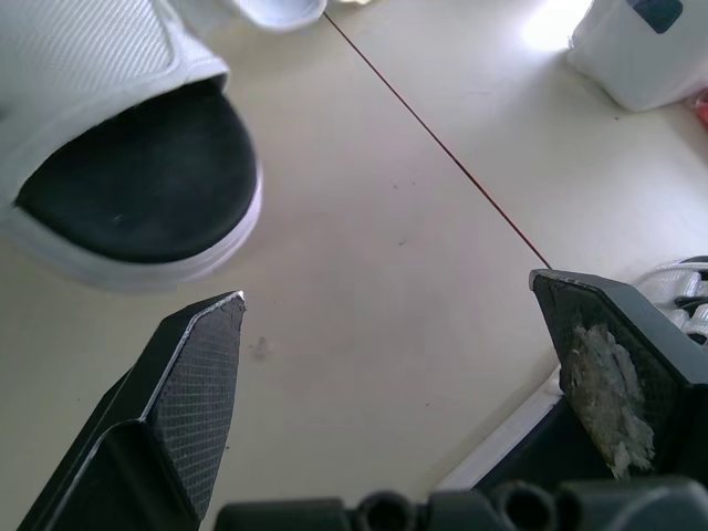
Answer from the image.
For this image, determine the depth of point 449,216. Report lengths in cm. ~24.4 cm
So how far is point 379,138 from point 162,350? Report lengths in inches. ~8.2 in
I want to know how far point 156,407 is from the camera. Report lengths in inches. ~2.4 in
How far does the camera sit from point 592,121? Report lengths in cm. ~30.7 cm
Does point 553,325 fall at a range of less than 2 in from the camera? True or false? false
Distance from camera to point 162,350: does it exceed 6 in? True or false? false
